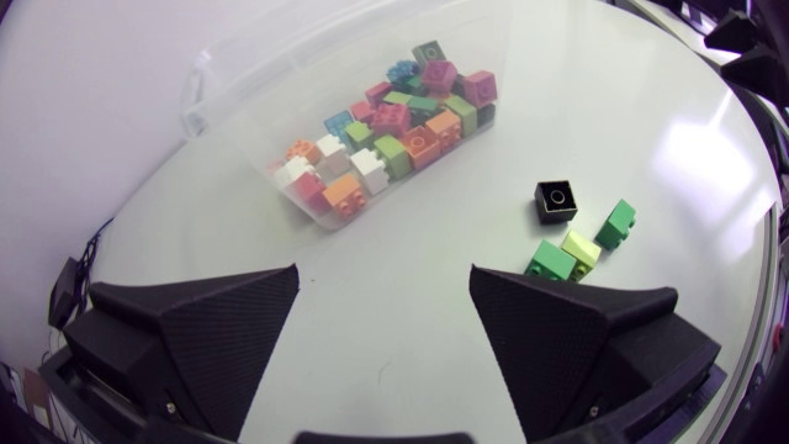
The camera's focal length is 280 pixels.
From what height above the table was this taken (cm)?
The camera is at 21.9 centimeters.
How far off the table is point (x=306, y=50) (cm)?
It's 17.3 centimeters up.
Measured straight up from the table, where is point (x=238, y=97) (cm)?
It's 17.0 centimeters up.
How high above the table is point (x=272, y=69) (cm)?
Its height is 17.3 centimeters.
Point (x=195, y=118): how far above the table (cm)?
Its height is 17.4 centimeters.
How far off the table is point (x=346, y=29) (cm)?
It's 17.3 centimeters up.
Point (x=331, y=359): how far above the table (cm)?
It's 0.0 centimeters up.
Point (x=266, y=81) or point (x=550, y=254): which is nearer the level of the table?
It's point (x=550, y=254).
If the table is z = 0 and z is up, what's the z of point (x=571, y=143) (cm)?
Its height is 0.0 centimeters.
